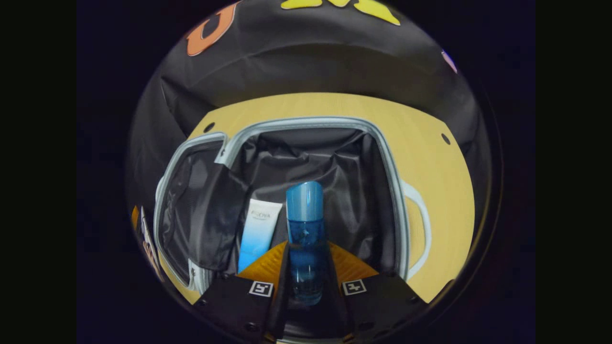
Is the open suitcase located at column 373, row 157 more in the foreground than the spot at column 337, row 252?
nope
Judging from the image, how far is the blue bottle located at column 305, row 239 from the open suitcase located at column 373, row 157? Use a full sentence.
The distance from the blue bottle located at column 305, row 239 to the open suitcase located at column 373, row 157 is 15.9 centimeters.
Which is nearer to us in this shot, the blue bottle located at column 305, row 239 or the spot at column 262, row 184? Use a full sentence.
Weighing the blue bottle located at column 305, row 239 against the spot at column 262, row 184 for camera distance, the nearer is the blue bottle located at column 305, row 239.
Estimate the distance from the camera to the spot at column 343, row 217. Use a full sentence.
The distance from the camera to the spot at column 343, row 217 is 20.9 centimeters.
